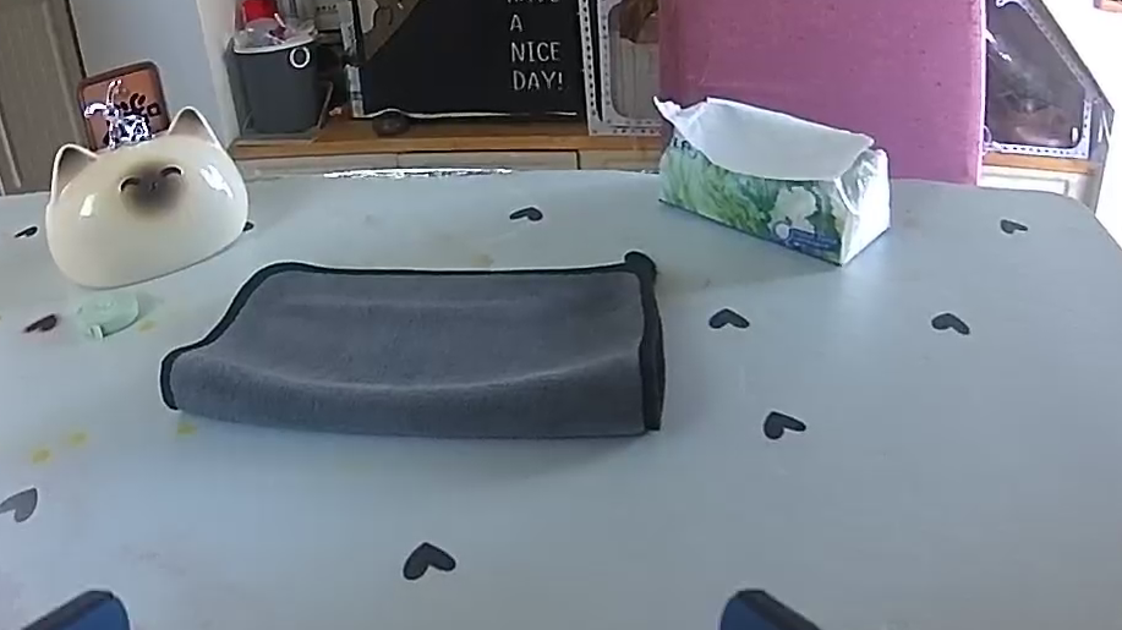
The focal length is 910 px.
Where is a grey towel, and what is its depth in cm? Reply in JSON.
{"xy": [463, 355], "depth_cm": 55.8}
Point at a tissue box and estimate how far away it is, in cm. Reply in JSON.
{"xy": [795, 184], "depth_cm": 60.9}
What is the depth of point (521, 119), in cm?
229.8
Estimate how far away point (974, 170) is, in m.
1.785
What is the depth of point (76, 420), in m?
0.565
